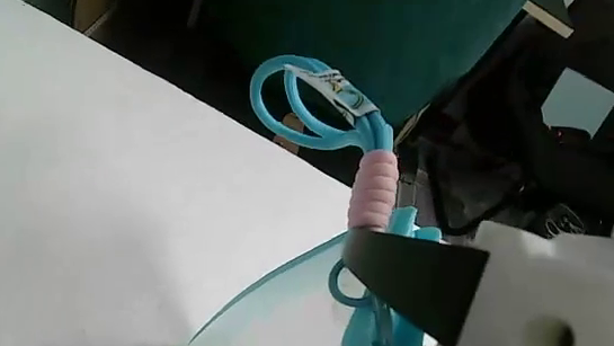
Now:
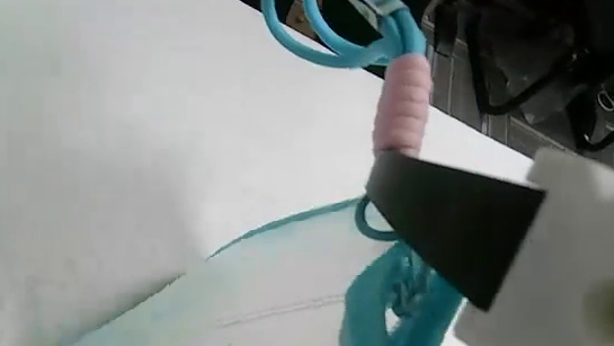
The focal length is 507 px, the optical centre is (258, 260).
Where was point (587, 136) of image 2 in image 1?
hidden
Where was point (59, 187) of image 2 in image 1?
[80, 264]
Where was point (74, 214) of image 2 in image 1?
[93, 289]
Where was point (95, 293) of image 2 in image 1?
out of view
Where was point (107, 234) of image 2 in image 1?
[121, 308]
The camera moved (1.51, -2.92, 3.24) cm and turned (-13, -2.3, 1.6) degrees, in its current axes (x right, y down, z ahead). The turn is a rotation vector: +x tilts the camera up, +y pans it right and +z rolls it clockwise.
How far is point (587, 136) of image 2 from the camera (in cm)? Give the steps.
Same point in image 1: hidden, so can't triangulate
Estimated depth ≈ 169.2 cm
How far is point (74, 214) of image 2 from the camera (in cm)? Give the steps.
Same point in image 1: (93, 289)
Lens distortion: small
Corrected for the turn = (93, 289) rotated by (13, 2.3, -1.6) degrees = (113, 178)
Disparity in x = 113 - 74 = 39 px
Pixels from centre = 113 - 258 = -145 px
Depth = (focal length * move right - pixels from centre * move ahead) / disparity = (507 * 1.51 - (-145) * 3.24) / 39 = (765.57 - (-469.8)) / 39 = 1235.37 / 39 = 31.7 cm
